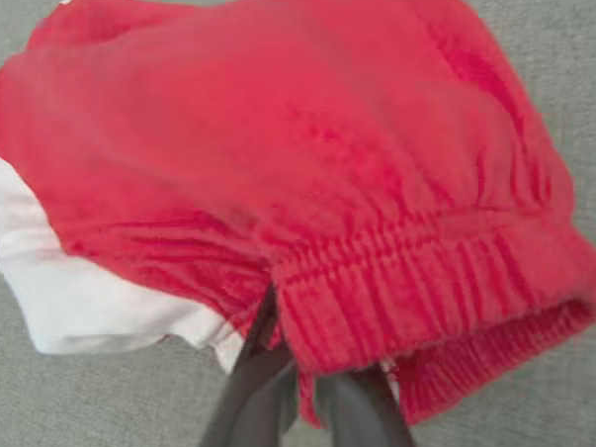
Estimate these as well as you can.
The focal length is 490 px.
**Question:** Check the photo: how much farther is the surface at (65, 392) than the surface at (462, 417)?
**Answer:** about 8.5 cm

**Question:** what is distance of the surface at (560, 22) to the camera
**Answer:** about 15.7 cm

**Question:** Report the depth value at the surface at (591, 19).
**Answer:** about 15.3 cm

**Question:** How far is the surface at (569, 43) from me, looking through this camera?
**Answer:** about 15.4 cm

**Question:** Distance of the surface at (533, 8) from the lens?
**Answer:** about 16.3 cm

